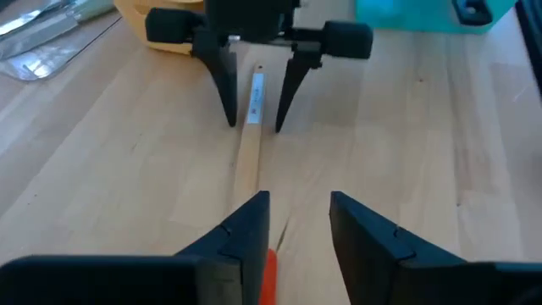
Q1. Does the end effector need a leftward or rightward shift to align with the handle located at (472, 12)?
A1. right

Q2. How much farther forward along the gripper's pointing direction is the handle located at (472, 12) than the fingertips, in millimeters?
A2. roughly 164 mm

Q3. Find the gripper-frame vertical offset from the pointing axis to the handle located at (472, 12). Give it in millimeters.
A3. up by 91 mm

